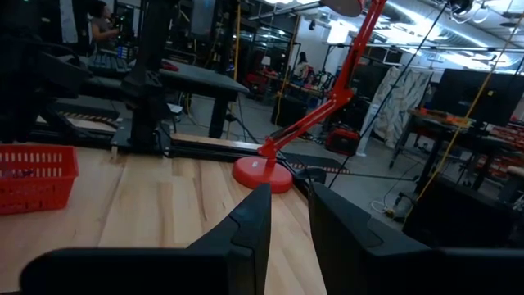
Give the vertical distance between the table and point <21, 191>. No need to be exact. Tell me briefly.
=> Measured up from the table, point <21, 191> is at 3cm.
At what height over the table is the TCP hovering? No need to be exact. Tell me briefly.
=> To bring its tips level with the table, the hand must descend 22cm.
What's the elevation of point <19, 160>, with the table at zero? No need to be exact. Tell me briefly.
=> Point <19, 160> is 3cm above the table.
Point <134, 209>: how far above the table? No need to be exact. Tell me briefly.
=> Relative to the table, the height of point <134, 209> is 0cm.
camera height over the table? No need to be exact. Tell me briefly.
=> The camera is 27cm above the table.
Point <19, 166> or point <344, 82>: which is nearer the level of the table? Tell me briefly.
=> Of point <19, 166> and point <344, 82>, point <19, 166> is lower.
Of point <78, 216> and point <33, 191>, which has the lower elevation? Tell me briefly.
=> Of point <78, 216> and point <33, 191>, point <78, 216> is lower.
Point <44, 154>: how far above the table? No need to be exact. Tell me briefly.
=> Measured up from the table, point <44, 154> is at 4cm.
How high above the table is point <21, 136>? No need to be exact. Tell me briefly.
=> Relative to the table, the height of point <21, 136> is 8cm.
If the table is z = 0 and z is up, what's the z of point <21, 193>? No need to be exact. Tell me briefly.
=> Relative to the table, the height of point <21, 193> is 3cm.
